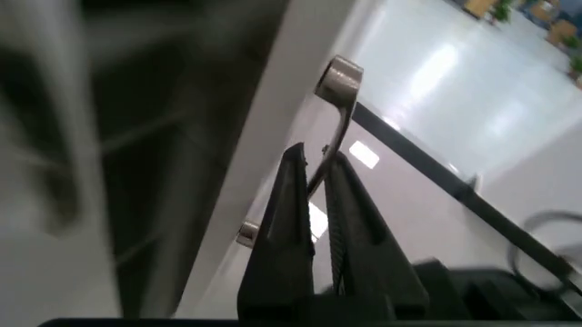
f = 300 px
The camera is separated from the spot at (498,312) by 22 cm.
